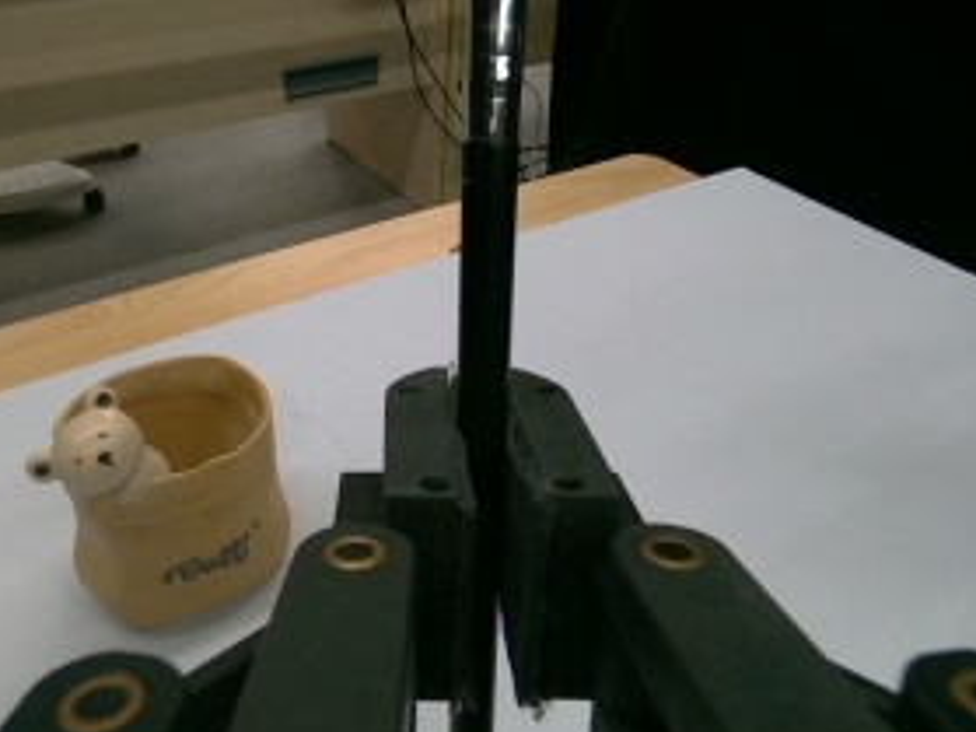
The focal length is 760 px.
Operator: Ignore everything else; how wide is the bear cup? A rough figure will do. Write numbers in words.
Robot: seventy-four millimetres
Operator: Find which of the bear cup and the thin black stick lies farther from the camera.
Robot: the bear cup
